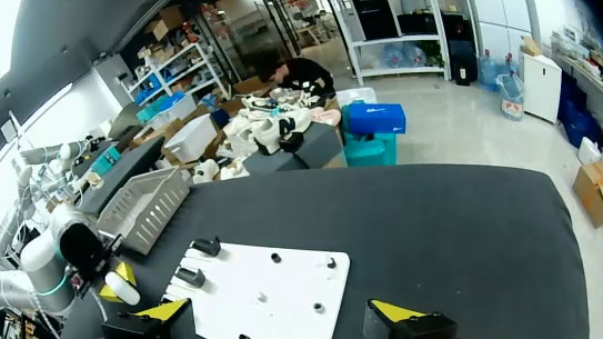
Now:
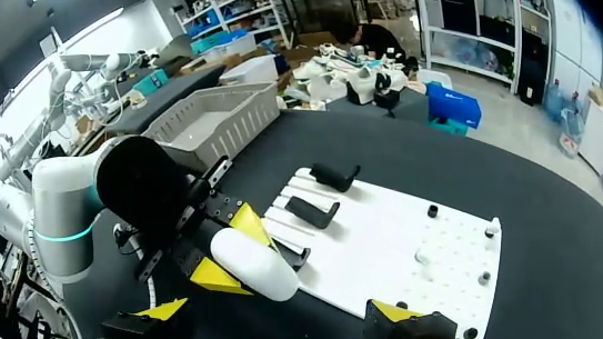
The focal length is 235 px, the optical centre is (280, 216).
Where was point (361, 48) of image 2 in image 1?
[279, 90]
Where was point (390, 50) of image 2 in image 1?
[305, 84]
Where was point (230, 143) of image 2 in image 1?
[151, 227]
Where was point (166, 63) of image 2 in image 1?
[119, 135]
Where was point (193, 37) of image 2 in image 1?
[140, 103]
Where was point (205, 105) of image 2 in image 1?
[141, 188]
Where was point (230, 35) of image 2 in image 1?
[171, 98]
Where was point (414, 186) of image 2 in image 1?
[272, 236]
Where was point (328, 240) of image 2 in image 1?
[205, 294]
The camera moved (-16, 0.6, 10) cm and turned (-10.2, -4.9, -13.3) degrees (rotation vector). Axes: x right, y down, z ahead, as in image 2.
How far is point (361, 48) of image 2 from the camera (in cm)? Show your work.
Same point in image 1: (279, 90)
Lens distortion: too large to triangulate
Estimated depth ≈ 103.0 cm
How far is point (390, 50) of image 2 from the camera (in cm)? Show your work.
Same point in image 1: (305, 84)
Lens distortion: too large to triangulate
Estimated depth ≈ 93.8 cm
